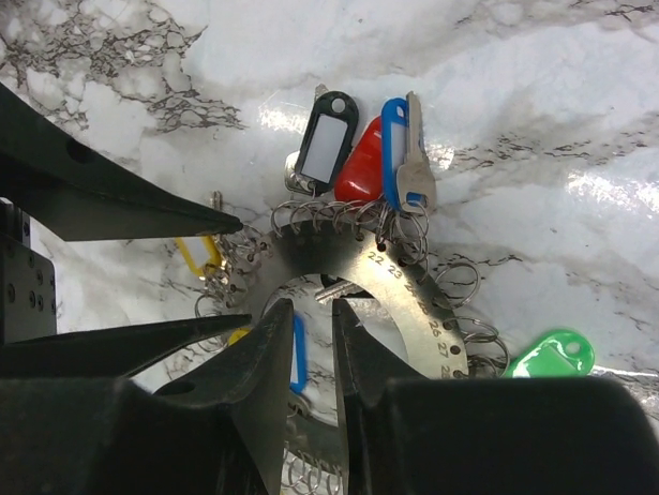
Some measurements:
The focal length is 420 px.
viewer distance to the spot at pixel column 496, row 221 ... 18 cm
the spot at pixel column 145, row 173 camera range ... 26 cm
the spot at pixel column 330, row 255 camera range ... 20 cm
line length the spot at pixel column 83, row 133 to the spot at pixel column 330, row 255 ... 20 cm
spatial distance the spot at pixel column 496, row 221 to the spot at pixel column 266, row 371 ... 13 cm
